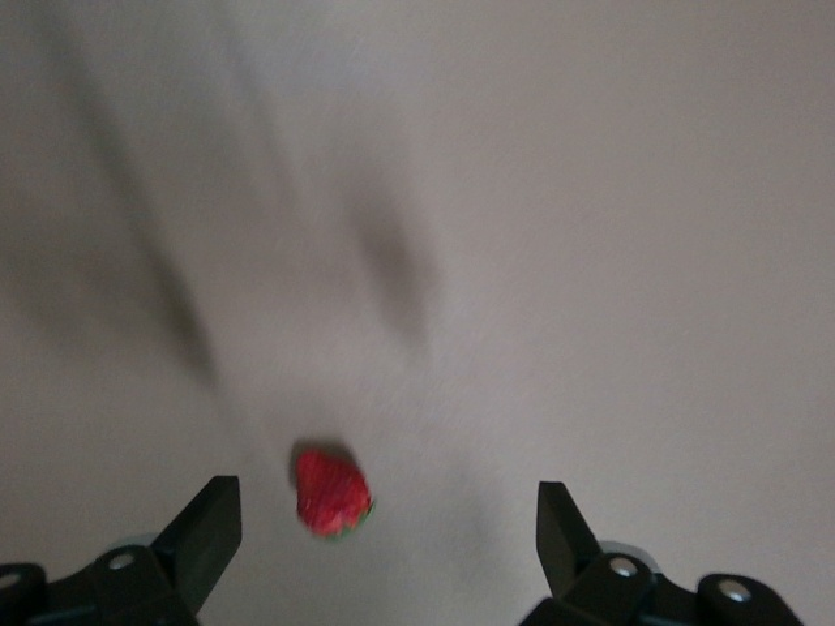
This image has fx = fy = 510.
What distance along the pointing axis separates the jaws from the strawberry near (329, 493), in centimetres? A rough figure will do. 5 cm
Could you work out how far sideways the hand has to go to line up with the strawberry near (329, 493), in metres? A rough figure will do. left: 0.03 m
